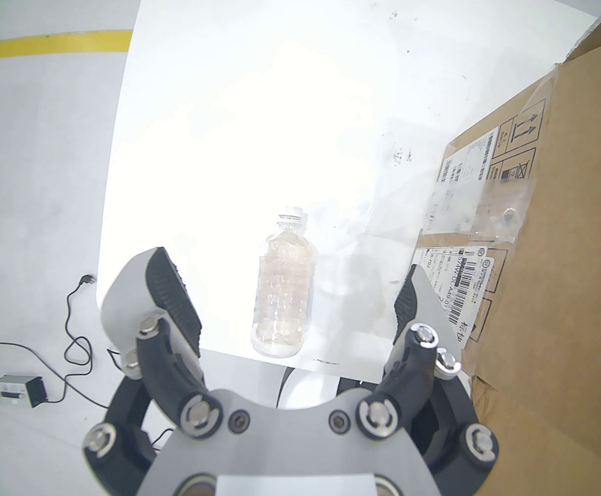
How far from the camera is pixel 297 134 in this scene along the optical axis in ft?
1.05

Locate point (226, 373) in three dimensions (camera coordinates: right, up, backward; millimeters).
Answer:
(-301, -511, -927)

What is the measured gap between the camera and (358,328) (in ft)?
1.08

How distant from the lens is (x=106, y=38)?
0.91 m

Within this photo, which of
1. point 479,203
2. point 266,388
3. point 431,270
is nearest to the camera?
point 479,203

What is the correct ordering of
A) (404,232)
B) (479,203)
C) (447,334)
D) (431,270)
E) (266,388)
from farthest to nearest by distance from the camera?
(266,388) > (404,232) > (431,270) > (479,203) > (447,334)

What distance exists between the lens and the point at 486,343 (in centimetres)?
16.3

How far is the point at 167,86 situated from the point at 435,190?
39.5 centimetres

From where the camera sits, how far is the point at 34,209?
0.94 metres

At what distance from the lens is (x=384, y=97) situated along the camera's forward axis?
31.4cm

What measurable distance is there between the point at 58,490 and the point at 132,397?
2.03 meters

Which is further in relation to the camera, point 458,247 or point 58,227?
point 58,227

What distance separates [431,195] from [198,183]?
1.045 ft

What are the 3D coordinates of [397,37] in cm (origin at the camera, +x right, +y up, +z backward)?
(12.8, 27.9, -30.8)

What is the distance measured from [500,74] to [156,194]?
19.72 inches

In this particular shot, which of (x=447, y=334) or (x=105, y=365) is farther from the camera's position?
(x=105, y=365)

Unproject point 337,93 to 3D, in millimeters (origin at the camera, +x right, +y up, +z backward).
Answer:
(49, 204, -316)

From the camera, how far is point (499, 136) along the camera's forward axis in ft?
0.68

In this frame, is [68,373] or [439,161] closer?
[439,161]

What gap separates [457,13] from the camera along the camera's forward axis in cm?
30.2

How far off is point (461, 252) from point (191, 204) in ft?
1.08

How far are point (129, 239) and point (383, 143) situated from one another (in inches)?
15.09

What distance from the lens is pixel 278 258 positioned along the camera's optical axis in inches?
9.78
